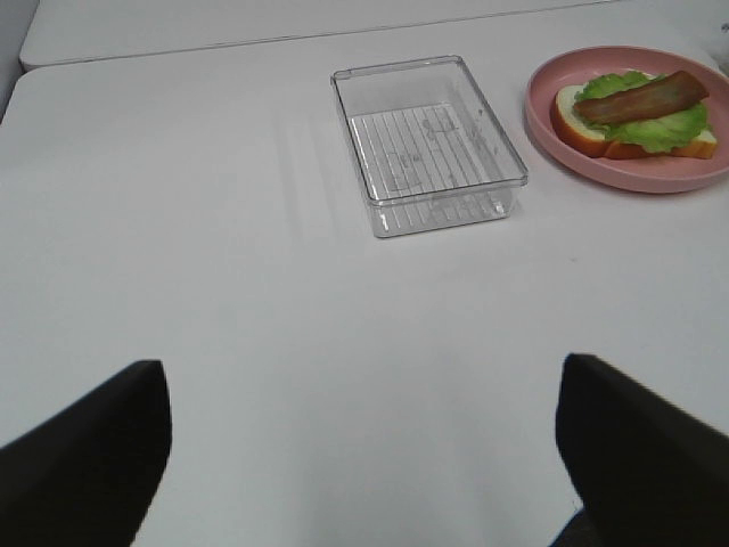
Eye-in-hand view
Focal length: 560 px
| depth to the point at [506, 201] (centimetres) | 47.1 |
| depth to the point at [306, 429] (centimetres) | 36.7 |
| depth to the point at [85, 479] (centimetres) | 8.7 |
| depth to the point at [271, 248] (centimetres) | 47.0 |
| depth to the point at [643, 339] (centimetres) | 40.9 |
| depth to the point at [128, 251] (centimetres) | 46.9 |
